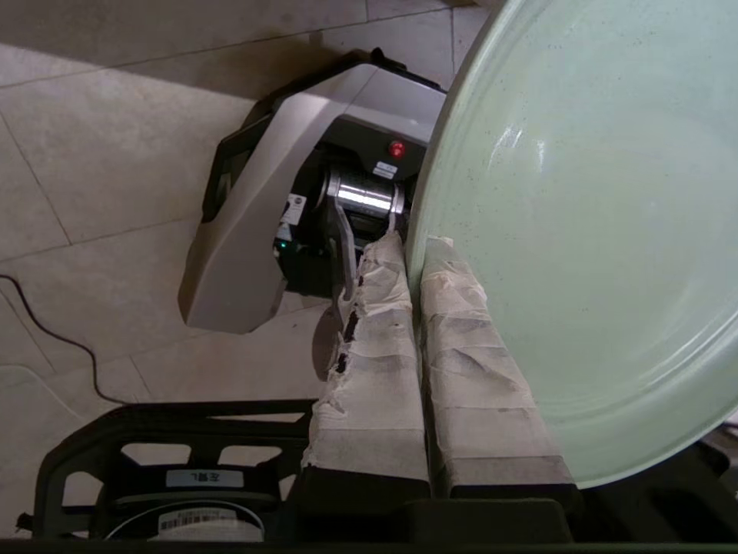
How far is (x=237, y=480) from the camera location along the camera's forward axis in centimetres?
27.1

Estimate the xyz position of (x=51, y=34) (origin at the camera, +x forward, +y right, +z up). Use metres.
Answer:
(0.869, -0.553, 0.422)

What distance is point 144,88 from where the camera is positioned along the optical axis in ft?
3.130

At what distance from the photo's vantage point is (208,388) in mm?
1390

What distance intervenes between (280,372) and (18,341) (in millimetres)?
641

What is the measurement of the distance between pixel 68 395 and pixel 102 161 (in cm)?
65.0

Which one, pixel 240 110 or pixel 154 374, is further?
pixel 154 374

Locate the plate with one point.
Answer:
(629, 230)

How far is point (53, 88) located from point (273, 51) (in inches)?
16.07

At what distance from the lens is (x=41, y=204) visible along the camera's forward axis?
101.2 centimetres

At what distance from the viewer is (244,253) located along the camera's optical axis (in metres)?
0.919

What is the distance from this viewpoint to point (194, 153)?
3.426ft

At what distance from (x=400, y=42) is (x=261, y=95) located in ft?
1.010

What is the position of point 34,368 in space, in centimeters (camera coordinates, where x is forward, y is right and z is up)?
(120.6, -81.6, -22.2)

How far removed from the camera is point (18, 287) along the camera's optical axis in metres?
1.089

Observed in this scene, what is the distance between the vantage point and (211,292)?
0.946m

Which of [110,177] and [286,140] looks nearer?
[286,140]

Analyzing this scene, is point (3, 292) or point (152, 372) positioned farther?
point (152, 372)
